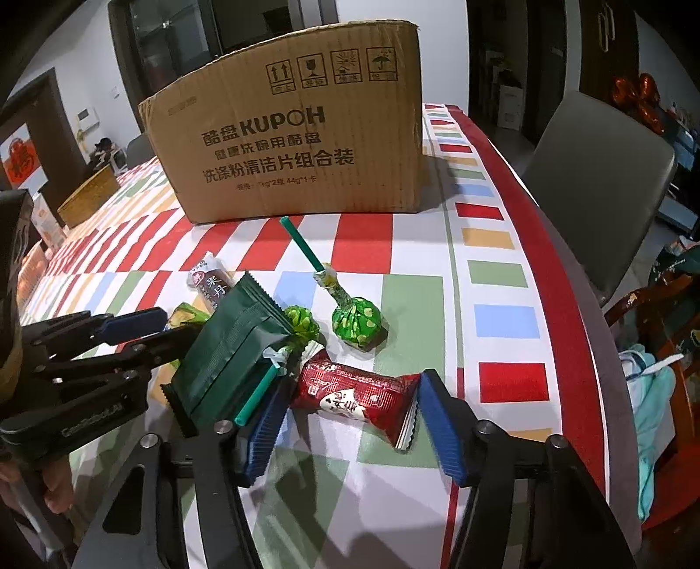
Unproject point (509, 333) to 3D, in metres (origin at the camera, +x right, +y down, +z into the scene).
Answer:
(0.088, 0.018, 0.135)

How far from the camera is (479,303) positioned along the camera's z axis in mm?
149

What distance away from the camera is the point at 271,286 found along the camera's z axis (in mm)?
178

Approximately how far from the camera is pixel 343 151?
0.17m

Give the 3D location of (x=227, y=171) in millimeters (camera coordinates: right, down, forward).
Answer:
(-106, -108, 189)

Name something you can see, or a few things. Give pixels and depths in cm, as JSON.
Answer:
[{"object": "red foil candy wrapper", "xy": [355, 394], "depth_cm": 10.7}]

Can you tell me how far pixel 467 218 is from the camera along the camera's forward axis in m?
0.20

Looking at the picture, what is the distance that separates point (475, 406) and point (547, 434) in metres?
0.04

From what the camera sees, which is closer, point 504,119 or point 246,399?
point 246,399

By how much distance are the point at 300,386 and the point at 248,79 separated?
19.2cm

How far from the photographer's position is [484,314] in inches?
5.69

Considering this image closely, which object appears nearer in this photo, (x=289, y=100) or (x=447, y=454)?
(x=447, y=454)

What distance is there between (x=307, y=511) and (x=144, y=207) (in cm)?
48.9

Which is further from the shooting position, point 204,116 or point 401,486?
point 204,116

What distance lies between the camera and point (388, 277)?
17.0cm

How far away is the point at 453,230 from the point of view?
7.53 inches

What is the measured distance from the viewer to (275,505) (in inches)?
3.73

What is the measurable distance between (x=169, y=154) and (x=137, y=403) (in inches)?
8.29
